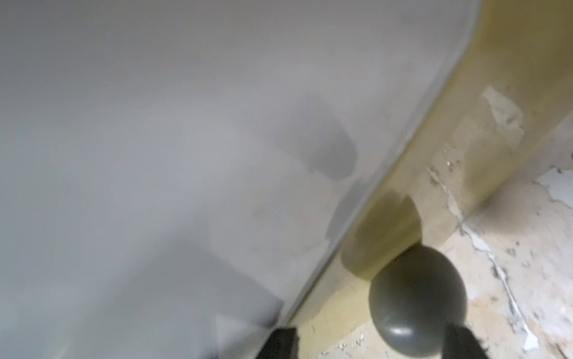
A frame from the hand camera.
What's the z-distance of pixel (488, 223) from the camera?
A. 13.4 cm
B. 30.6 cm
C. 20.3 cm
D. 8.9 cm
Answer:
A
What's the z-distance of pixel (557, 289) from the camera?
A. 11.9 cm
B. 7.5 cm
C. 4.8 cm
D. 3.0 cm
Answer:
A
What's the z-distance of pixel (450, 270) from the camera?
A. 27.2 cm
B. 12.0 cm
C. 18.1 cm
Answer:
B
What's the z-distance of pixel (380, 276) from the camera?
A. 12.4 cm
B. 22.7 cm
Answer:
A
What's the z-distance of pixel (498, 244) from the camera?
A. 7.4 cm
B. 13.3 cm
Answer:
B
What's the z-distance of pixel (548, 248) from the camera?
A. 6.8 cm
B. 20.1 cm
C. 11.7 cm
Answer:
C
